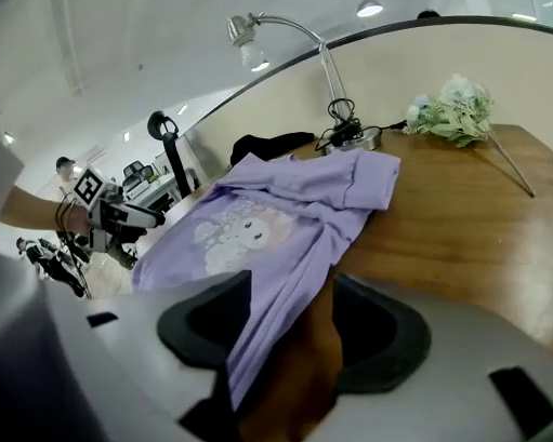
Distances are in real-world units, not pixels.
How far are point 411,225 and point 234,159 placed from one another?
22.85 inches

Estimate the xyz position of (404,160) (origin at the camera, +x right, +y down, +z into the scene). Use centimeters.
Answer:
(22.0, -9.9, 21.9)

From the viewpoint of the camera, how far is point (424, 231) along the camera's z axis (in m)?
0.126

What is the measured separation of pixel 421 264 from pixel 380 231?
0.054m

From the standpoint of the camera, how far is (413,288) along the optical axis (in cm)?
10.1

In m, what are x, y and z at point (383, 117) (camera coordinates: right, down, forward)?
(0.285, -0.272, 0.324)

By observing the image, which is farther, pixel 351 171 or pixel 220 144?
pixel 220 144

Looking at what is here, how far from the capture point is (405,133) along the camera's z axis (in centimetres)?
28.1

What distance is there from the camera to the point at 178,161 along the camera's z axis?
0.732 metres

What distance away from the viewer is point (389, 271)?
0.400 feet

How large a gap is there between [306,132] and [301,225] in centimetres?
46.0

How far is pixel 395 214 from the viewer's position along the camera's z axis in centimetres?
15.9

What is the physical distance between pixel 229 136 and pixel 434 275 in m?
0.887

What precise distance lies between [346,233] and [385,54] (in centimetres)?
44.6

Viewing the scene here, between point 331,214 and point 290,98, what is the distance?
0.483 metres

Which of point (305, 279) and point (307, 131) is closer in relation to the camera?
point (305, 279)

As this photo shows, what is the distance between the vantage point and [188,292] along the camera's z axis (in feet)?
0.219

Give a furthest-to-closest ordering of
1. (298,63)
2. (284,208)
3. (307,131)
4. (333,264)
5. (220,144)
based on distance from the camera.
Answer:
(220,144), (307,131), (298,63), (284,208), (333,264)

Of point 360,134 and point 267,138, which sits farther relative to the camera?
point 267,138

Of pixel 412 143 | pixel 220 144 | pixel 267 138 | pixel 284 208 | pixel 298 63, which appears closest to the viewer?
pixel 284 208

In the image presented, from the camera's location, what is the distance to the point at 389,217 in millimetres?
160

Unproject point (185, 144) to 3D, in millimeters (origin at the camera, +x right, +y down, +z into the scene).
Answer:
(-722, -571, 1106)

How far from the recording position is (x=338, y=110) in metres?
0.290
